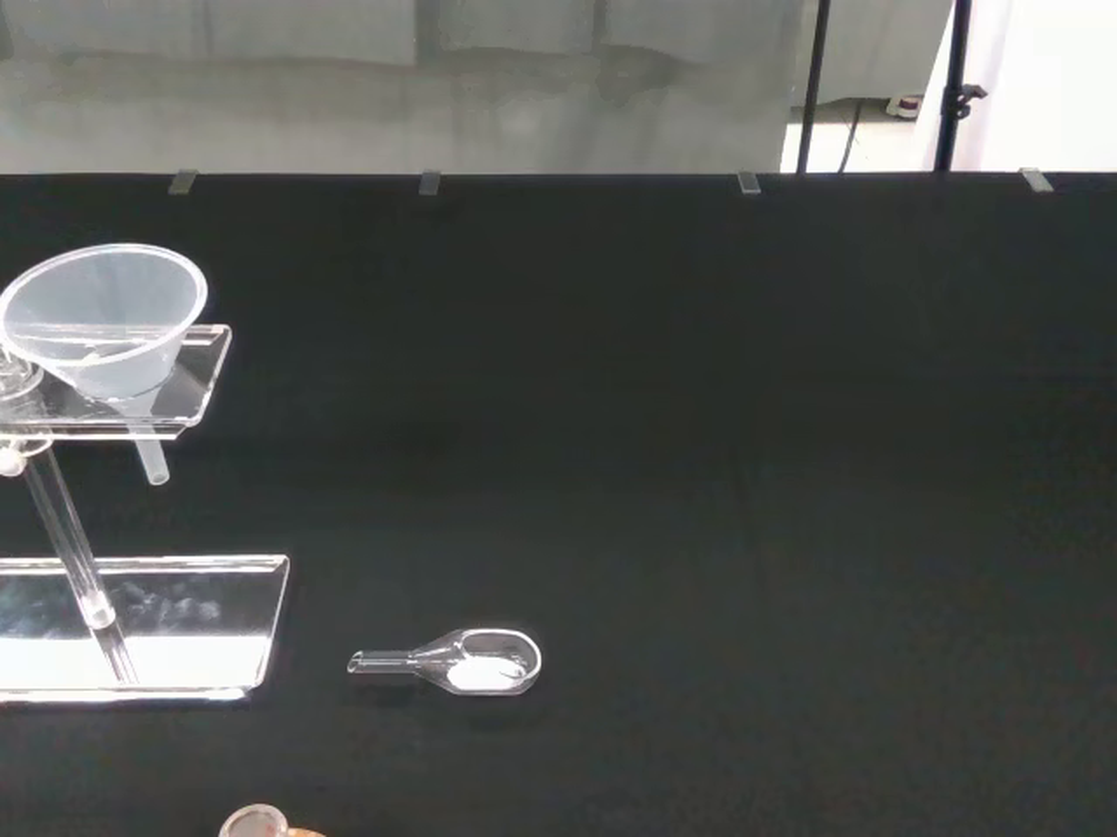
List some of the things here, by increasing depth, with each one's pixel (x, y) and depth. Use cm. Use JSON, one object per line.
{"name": "clear plastic funnel", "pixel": [109, 321], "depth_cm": 52.0}
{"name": "clear plastic funnel", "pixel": [477, 661], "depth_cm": 59.7}
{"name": "clear acrylic stand", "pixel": [77, 626], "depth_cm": 61.9}
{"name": "black metal pole", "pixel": [953, 89], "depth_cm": 134.8}

